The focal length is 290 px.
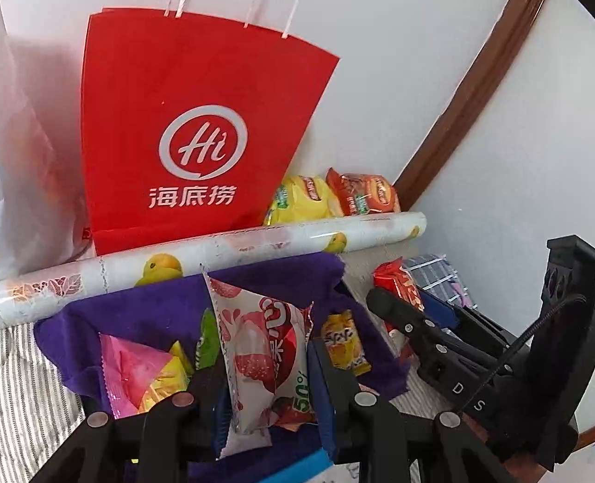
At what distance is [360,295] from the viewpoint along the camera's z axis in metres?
0.43

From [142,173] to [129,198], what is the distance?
1.30 inches

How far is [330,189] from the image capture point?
554mm

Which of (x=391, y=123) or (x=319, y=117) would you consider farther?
(x=391, y=123)

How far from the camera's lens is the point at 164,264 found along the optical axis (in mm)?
259

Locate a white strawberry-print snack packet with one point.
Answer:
(264,355)

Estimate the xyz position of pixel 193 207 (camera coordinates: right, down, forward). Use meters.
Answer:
(-0.115, -0.040, 0.303)

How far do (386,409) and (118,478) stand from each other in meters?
0.08

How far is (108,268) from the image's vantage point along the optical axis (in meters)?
0.23

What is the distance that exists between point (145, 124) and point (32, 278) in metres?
0.18

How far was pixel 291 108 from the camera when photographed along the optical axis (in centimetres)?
26.5

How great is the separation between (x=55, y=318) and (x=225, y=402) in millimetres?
237

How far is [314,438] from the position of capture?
221 mm

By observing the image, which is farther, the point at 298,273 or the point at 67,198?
the point at 298,273

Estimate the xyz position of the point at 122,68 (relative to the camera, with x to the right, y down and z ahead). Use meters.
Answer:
(-0.122, -0.133, 0.152)

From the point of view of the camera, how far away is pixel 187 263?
27.5 centimetres

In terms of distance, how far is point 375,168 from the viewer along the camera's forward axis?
2.116 ft

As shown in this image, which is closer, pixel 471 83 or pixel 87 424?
pixel 87 424
